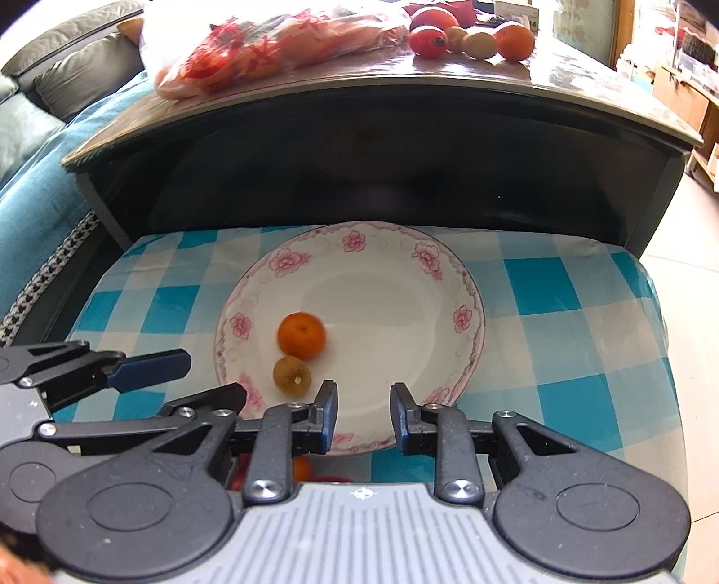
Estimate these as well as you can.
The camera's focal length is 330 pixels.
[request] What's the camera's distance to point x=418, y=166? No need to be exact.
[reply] 24 cm
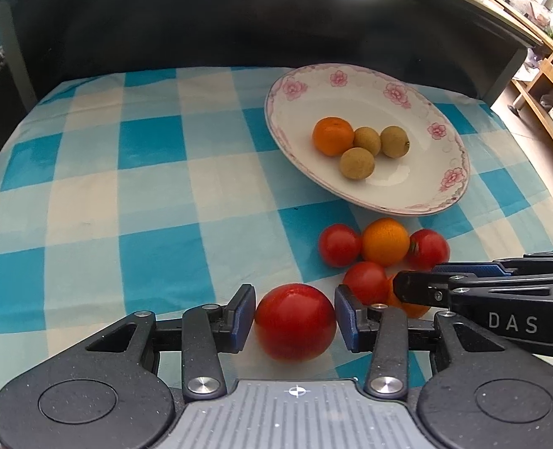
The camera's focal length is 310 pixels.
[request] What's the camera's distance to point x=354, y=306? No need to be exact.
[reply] 11 cm
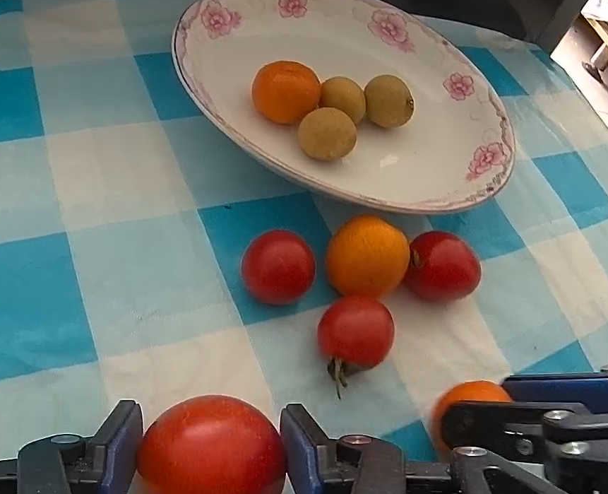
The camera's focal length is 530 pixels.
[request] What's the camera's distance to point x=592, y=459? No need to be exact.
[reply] 10 cm
